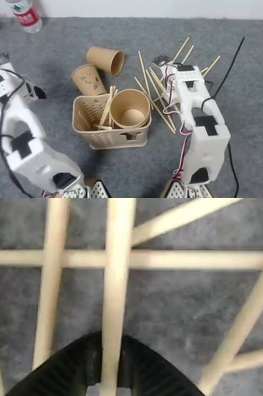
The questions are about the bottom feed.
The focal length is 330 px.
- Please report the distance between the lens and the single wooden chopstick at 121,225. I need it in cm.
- approx. 9.7 cm
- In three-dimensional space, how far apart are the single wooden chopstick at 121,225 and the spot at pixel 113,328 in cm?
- approx. 3.6 cm
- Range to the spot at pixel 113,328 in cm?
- approx. 11.3 cm
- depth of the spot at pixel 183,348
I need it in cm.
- approx. 12.6 cm
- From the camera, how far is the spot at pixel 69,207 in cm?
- approx. 10.4 cm
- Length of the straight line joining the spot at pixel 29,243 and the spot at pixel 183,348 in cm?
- approx. 6.7 cm
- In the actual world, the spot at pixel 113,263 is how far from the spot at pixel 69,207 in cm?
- approx. 2.2 cm
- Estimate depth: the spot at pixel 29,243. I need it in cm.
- approx. 10.8 cm
